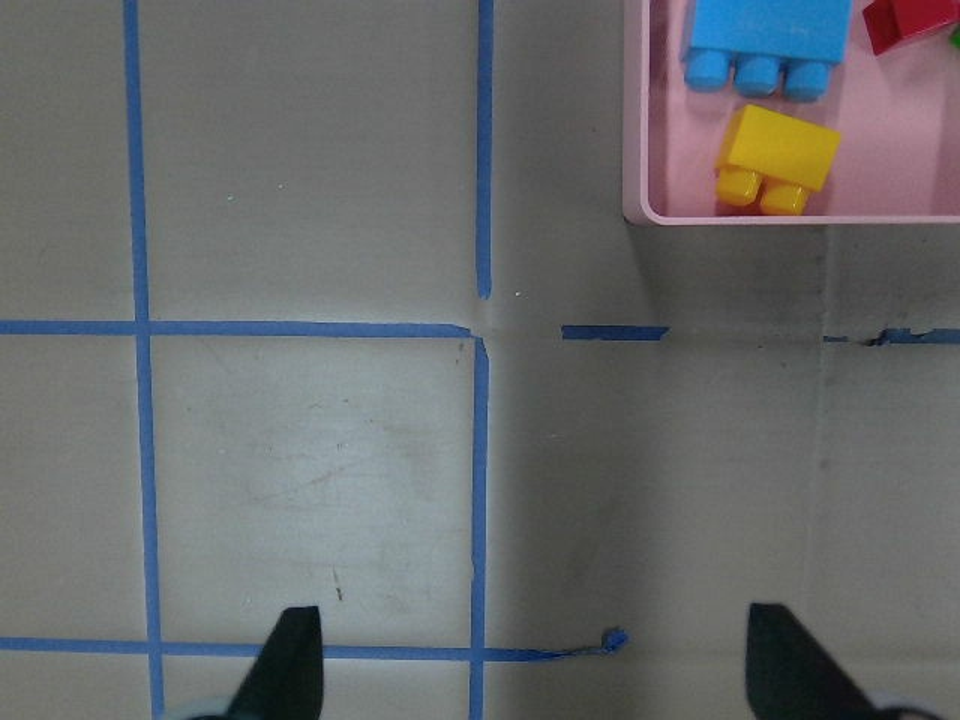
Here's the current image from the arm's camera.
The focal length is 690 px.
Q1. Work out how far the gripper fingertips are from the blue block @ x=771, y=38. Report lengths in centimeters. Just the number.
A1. 40.5

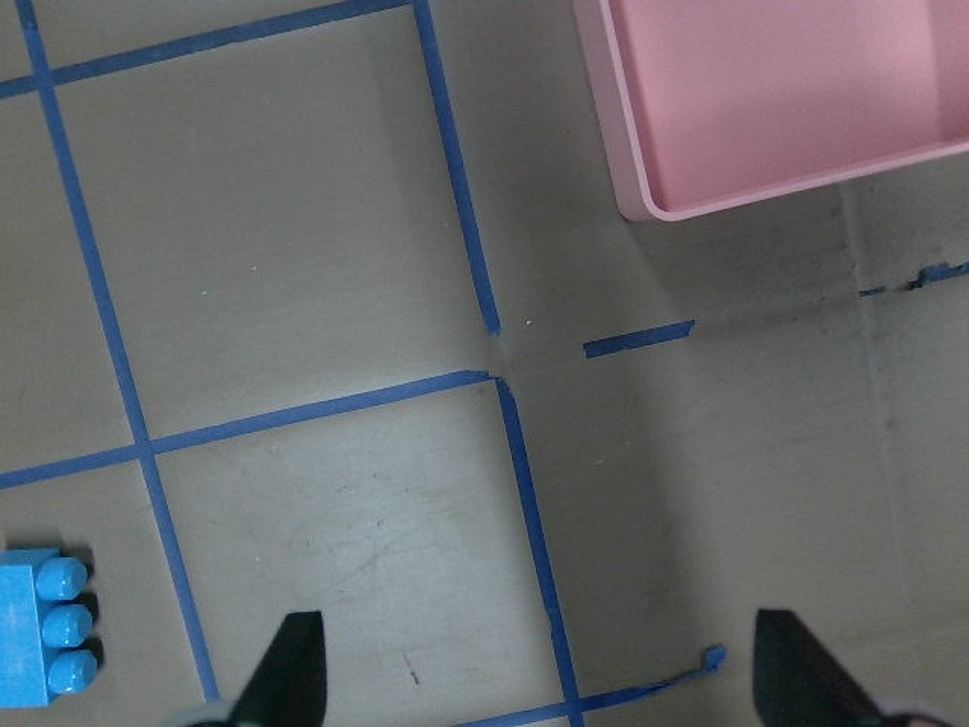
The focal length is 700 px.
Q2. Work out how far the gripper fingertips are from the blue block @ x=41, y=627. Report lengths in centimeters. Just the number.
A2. 43.5

